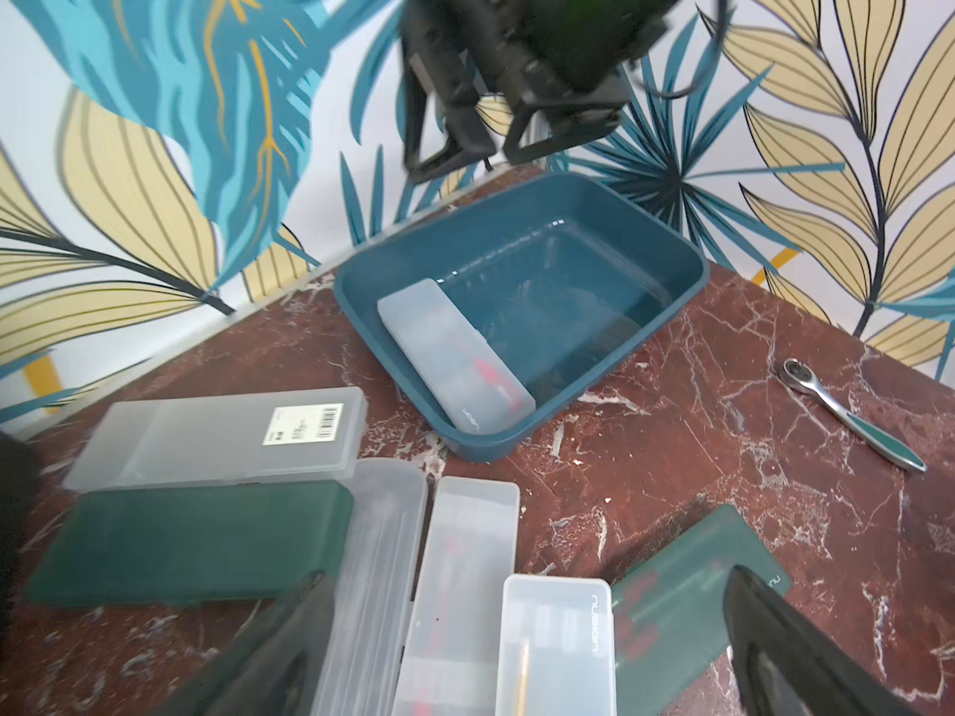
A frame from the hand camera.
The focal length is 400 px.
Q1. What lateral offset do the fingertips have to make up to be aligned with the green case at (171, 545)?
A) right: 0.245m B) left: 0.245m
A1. B

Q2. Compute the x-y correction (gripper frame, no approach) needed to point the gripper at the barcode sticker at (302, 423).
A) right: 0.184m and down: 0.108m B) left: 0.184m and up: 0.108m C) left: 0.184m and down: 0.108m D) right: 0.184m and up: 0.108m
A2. C

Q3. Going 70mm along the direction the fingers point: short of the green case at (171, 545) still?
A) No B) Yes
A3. B

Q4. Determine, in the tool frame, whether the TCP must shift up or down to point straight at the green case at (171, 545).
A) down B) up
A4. A

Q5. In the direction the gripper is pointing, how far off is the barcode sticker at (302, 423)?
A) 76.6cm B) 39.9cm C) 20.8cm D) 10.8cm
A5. C

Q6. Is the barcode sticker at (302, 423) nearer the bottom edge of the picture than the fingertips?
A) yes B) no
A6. B

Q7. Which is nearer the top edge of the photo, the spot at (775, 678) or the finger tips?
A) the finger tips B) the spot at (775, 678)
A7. A

